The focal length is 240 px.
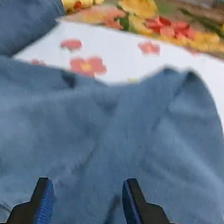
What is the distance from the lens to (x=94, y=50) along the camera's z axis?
0.34m

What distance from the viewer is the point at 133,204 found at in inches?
3.74

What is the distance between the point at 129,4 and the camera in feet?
3.51

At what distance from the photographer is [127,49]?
0.34 metres

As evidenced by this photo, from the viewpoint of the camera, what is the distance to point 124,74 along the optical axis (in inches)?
11.67

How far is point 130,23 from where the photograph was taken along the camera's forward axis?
0.92 metres

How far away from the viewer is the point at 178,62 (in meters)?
0.32

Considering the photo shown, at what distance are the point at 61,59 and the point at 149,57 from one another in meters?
0.12

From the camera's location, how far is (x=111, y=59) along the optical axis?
0.32m

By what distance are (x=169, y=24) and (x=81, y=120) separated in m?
0.88

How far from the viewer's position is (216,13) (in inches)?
44.90

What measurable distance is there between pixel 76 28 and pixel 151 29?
57.2 cm

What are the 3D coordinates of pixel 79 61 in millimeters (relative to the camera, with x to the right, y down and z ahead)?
(-41, -66, 316)

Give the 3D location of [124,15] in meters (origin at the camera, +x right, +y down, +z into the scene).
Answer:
(0.059, -0.399, 0.971)

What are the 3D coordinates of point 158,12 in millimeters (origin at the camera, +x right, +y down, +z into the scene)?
(215, -450, 1039)
